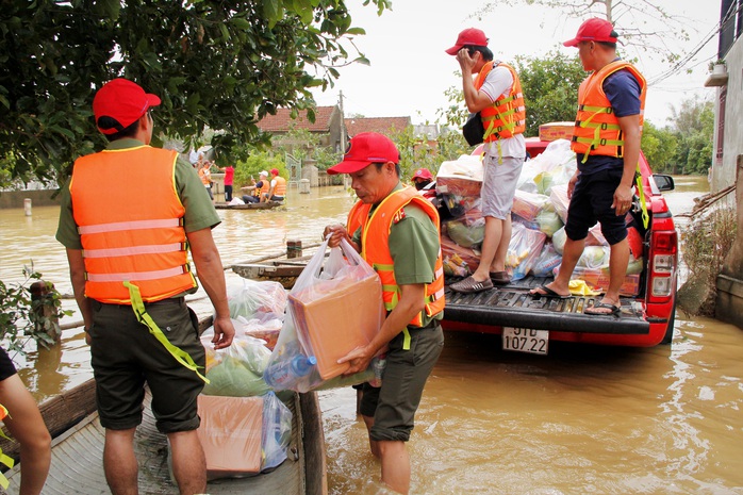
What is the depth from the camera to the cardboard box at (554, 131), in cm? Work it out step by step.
Opposite edges: (538, 132), (573, 130)
Physical span across the view ≈ 38.6 cm
Span in pixels = √((573 - 538)² + (132 - 130)²) = 35 px
Focal length ≈ 620 px
Depth = focal length · physical span / span in pixels = 620 · 38.6 / 35 = 683.8 cm
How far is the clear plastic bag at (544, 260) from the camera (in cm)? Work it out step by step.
Opposite edges: (552, 244), (534, 276)
Physical span across the view ≈ 32.6 cm
Span in pixels = √((552 - 534)² + (276 - 244)²) = 37 px
Depth = focal length · physical span / span in pixels = 620 · 32.6 / 37 = 546.3 cm
